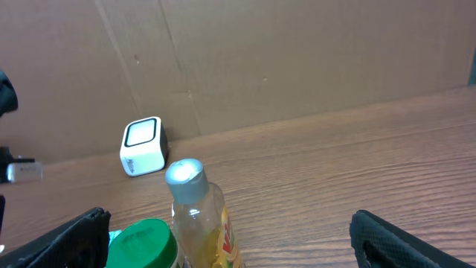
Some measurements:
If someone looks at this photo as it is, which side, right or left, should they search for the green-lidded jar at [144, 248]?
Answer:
Left.
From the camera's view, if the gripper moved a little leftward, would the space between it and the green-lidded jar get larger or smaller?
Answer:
Smaller.
